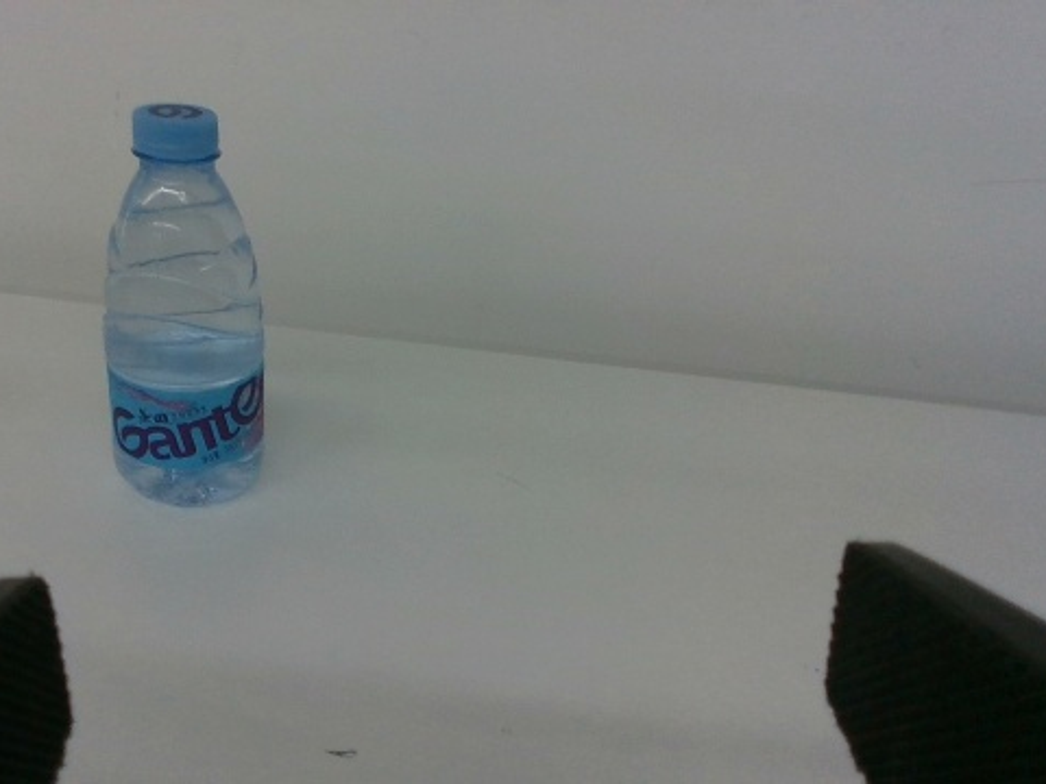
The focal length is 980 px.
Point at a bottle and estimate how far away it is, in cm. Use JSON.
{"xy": [181, 319], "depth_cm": 38.6}
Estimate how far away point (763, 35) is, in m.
0.549
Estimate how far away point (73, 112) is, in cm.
60.7
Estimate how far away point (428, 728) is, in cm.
34.0
